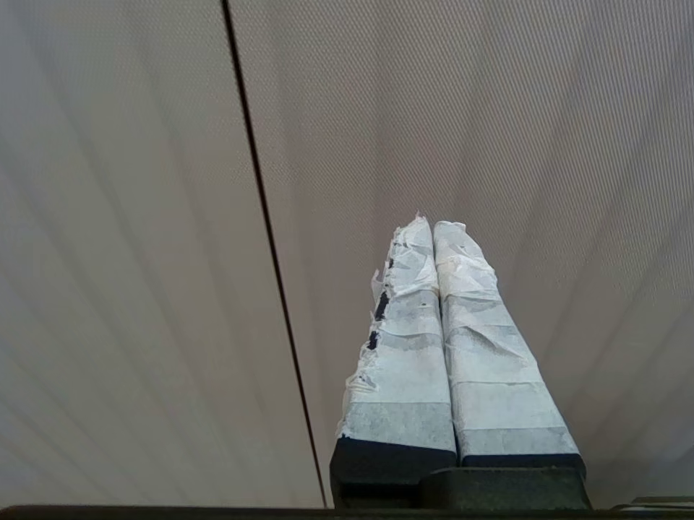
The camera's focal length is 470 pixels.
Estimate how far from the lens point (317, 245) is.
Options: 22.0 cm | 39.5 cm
39.5 cm

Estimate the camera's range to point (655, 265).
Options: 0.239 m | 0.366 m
0.366 m

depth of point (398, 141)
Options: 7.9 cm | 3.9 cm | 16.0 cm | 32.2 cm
32.2 cm

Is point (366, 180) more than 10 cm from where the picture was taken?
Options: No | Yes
Yes

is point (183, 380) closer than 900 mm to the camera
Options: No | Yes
Yes

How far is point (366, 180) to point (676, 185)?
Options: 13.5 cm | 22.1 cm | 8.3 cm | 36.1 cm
22.1 cm

